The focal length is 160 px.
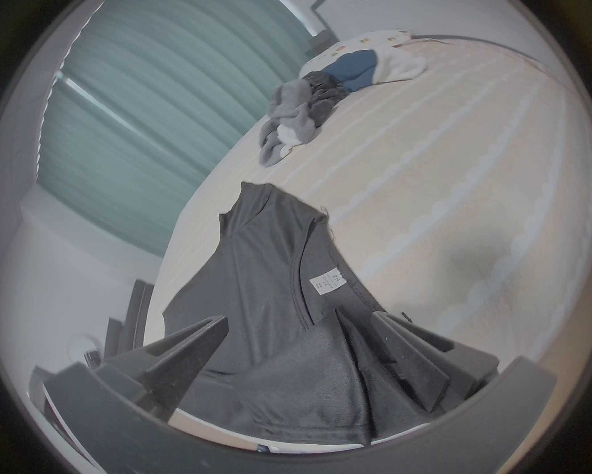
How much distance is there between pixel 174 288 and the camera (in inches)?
19.47

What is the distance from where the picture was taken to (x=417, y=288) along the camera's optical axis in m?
0.106

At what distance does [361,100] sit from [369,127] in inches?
5.68

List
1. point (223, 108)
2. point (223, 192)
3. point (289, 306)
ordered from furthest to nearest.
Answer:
1. point (223, 108)
2. point (223, 192)
3. point (289, 306)

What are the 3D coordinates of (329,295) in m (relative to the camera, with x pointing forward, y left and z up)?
(0.149, -0.033, -0.057)

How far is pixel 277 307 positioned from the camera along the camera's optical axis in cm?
18.0

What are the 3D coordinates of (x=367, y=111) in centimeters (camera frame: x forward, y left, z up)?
(25.3, -14.5, 25.2)

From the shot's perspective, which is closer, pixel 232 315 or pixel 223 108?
pixel 232 315

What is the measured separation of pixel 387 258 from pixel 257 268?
0.176 metres

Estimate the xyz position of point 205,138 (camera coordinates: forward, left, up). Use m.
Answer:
(1.212, 0.844, 0.919)

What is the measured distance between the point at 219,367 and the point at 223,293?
0.124 m

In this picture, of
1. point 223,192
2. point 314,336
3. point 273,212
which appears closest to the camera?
point 314,336

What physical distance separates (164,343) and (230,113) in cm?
166.1

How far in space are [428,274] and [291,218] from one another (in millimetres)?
181

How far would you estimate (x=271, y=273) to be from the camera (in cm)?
21.1

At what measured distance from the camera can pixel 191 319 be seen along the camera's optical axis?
11.79 inches

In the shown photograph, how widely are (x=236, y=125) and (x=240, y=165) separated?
1.007 metres

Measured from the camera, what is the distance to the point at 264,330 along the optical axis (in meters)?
0.174

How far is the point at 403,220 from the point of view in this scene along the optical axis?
0.139 metres

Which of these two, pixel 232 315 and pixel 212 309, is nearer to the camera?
pixel 232 315

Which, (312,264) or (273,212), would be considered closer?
(312,264)

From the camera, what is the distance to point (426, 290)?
0.331 ft

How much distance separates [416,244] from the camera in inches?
4.80
